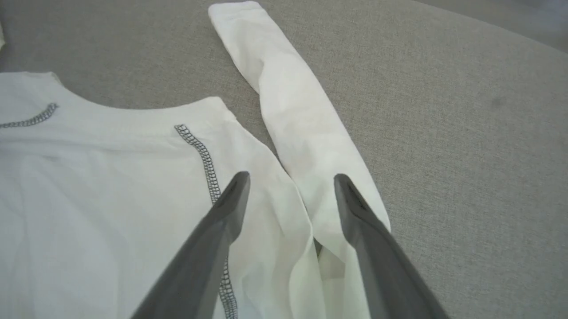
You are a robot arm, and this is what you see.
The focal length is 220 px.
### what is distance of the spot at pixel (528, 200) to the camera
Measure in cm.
18 centimetres.

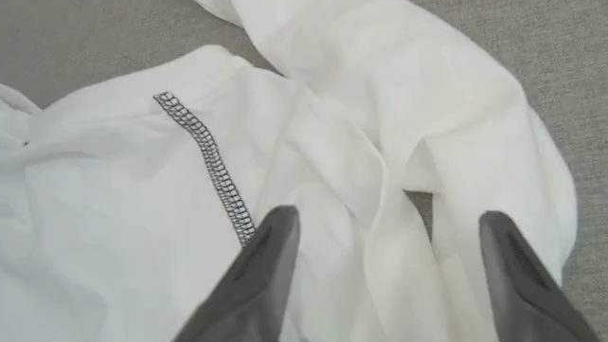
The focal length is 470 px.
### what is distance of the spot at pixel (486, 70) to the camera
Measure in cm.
15 centimetres.

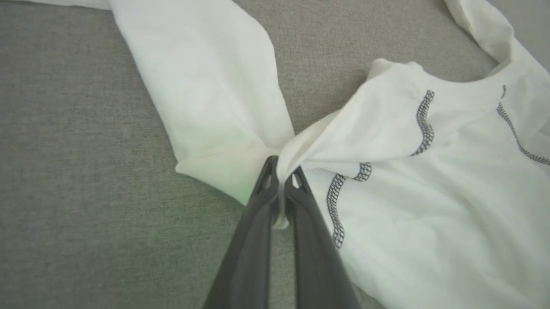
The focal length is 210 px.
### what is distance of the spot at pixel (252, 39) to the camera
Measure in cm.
14 centimetres.

